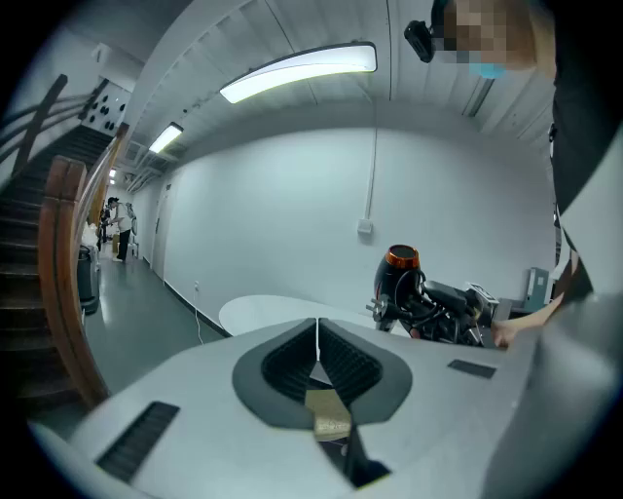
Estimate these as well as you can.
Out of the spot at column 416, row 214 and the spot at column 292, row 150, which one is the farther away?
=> The spot at column 292, row 150
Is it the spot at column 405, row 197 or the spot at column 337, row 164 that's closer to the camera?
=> The spot at column 405, row 197
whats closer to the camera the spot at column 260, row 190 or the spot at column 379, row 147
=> The spot at column 379, row 147
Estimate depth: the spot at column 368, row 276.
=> Around 93.6 cm
